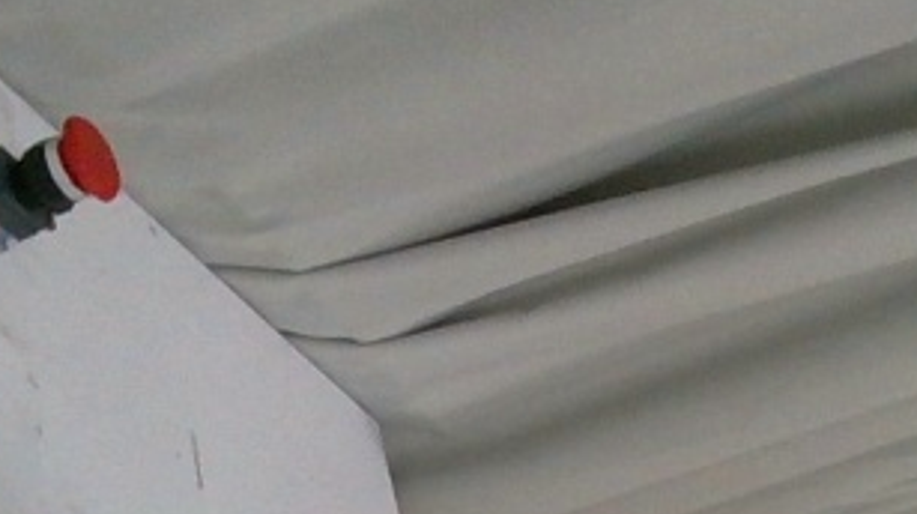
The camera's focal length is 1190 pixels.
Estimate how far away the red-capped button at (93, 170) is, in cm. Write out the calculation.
Actual span ≈ 3.5 cm
Edges: (69, 121), (107, 199)
Span in the image = √((107 − 69)² + (199 − 121)²) = 87 px
Distance = focal length × actual span ÷ span in the image = 1190 × 3.5 ÷ 87 = 47.9 cm
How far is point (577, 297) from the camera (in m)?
0.88
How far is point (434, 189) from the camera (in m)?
0.72
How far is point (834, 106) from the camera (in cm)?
74.6
